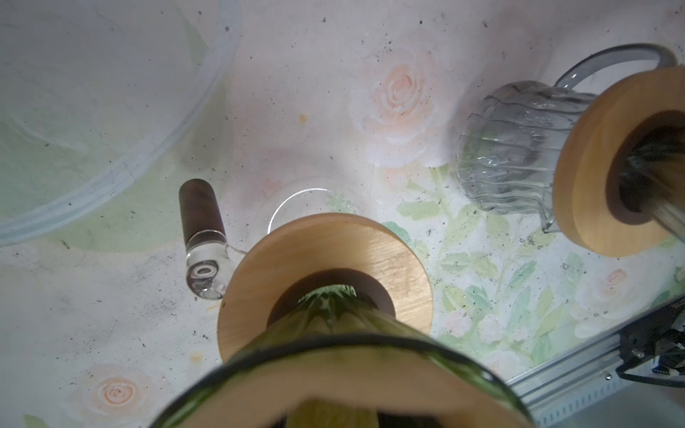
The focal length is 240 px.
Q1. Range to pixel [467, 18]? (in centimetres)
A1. Pixel [467, 18] sits 20.2 centimetres from the camera.

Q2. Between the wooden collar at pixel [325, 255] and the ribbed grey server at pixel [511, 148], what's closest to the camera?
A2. Of the ribbed grey server at pixel [511, 148] and the wooden collar at pixel [325, 255], the one nearer the lens is the wooden collar.

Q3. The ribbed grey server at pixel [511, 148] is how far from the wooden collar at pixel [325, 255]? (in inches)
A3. Measured in 3D, the distance from the wooden collar at pixel [325, 255] to the ribbed grey server at pixel [511, 148] is 6.6 inches.

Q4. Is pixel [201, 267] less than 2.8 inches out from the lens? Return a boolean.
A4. False

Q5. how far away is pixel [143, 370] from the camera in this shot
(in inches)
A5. The camera is separated from pixel [143, 370] by 9.4 inches.

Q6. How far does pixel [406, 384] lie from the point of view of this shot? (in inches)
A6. The camera sees pixel [406, 384] at a depth of 2.1 inches.

